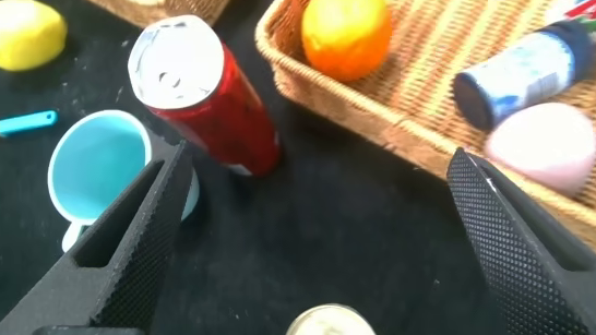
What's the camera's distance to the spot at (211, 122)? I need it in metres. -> 0.199
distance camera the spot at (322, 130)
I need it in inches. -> 12.5
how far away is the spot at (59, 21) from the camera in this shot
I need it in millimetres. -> 368
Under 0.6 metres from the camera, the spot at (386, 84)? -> Yep.
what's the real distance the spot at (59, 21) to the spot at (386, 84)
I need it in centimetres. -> 34.2
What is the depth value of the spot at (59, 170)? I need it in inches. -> 9.7
